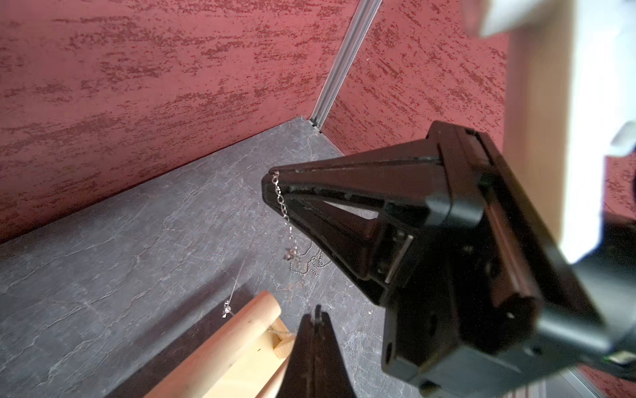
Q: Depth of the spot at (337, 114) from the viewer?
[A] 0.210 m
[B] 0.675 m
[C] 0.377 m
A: [B]
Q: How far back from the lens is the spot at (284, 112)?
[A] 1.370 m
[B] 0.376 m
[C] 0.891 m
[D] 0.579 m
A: [D]
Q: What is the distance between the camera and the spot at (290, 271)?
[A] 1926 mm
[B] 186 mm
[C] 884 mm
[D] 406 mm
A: [D]
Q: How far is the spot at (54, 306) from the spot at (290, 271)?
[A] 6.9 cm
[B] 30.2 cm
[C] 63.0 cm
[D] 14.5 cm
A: [B]
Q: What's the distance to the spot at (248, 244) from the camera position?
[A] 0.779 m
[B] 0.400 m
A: [B]
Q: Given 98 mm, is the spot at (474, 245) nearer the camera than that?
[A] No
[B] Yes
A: [B]
